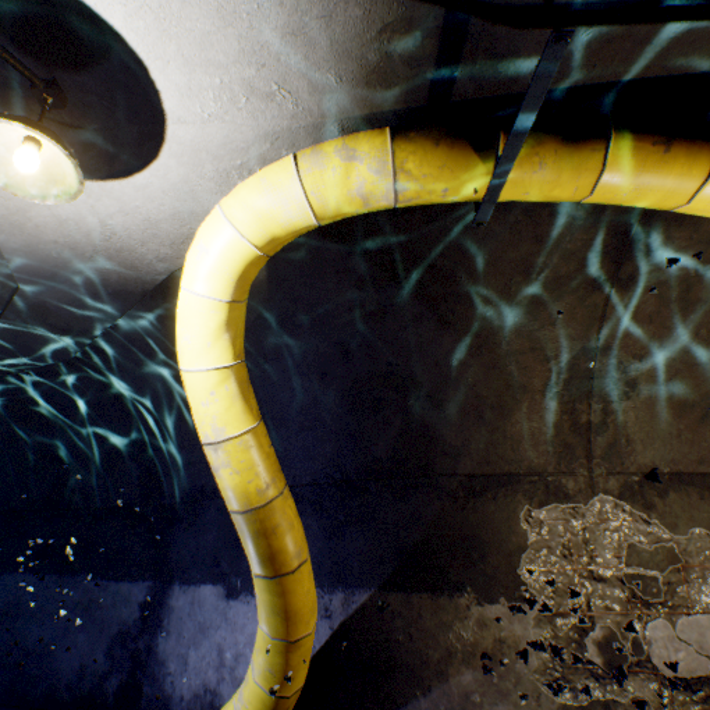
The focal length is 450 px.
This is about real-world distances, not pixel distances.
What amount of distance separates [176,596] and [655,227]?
603cm

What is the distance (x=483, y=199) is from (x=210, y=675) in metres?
5.15

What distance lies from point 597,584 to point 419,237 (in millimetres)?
3004

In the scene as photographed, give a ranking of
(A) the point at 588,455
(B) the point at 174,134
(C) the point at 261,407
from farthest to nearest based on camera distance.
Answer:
1. (C) the point at 261,407
2. (A) the point at 588,455
3. (B) the point at 174,134

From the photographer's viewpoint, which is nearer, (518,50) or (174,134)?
(518,50)

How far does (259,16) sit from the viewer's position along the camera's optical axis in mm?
1924

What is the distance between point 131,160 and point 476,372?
9.56 ft

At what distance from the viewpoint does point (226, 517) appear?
499cm

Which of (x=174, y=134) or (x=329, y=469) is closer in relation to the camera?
(x=174, y=134)

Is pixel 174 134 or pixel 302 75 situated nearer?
pixel 302 75

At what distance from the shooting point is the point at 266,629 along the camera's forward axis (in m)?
2.98

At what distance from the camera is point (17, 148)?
2.00 meters

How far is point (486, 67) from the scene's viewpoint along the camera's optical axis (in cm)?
221

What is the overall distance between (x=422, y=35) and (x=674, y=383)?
3.37 m

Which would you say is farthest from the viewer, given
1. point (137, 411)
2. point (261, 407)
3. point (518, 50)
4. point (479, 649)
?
point (137, 411)

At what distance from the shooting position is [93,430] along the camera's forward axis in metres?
6.06

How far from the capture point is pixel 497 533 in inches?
145

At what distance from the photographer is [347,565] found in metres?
3.81

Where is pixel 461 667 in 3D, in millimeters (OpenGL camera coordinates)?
(778, -2327, -3328)

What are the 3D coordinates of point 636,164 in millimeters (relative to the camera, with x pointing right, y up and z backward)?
(1348, 914, -2295)

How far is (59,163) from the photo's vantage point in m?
2.07

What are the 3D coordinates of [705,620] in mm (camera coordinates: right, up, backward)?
(2612, -1999, -3525)

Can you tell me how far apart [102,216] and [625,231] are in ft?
11.9
